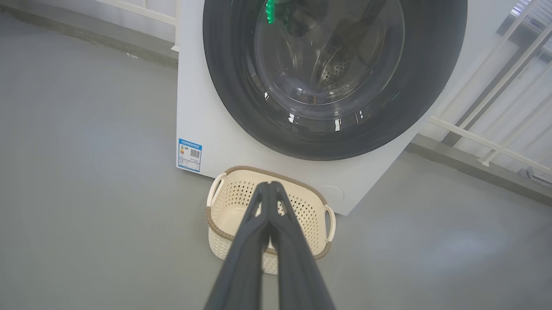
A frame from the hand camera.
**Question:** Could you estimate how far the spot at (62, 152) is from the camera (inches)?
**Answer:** 22.5 in, roughly.

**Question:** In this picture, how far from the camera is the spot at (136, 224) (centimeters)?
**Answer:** The depth is 48.9 cm.

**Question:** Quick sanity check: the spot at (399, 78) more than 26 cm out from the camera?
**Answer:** yep

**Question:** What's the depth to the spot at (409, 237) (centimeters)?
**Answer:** Around 73.3 cm.

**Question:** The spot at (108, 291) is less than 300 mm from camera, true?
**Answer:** nope

